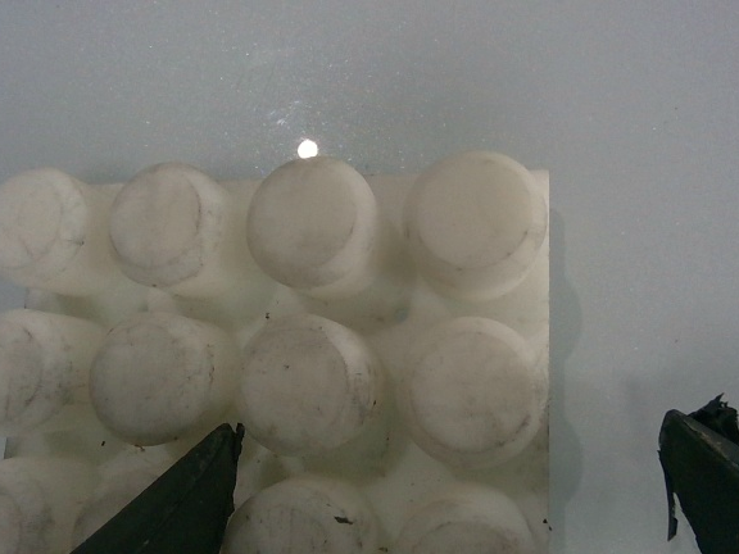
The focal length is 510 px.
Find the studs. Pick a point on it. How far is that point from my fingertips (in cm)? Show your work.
Where the fingertips would meet: pixel (424, 428), depth ≈ 10.0 cm
Studs: pixel (309, 380), depth ≈ 9.3 cm
Forward = object depth − fingertip depth = 9.3 − 10.0 = -0.7 cm
Right of the fingertips ≈ -2.1 cm
Down from the fingertips ≈ -1.0 cm
Straight-line distance = √(forward² + right² + down²) = √((-0.7)² + (-2.1)² + (-1.0)²) = 2.4 cm
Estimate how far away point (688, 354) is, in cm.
11.2
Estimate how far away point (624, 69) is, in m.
0.125
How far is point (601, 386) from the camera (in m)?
0.114
